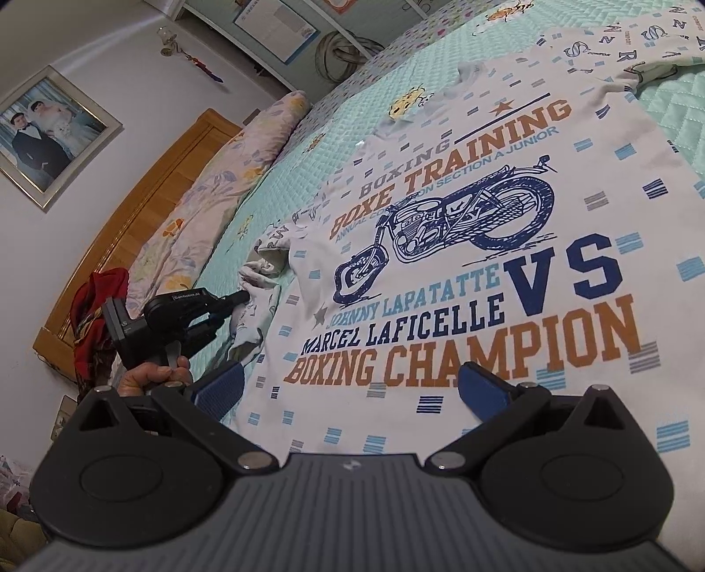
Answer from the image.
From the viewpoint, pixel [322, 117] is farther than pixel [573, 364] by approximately 102 cm.
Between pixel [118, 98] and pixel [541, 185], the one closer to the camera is pixel [541, 185].
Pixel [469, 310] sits 16 cm from the camera.
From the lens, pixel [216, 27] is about 192 cm away.
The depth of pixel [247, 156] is 133 cm.
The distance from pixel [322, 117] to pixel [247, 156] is 41 cm.
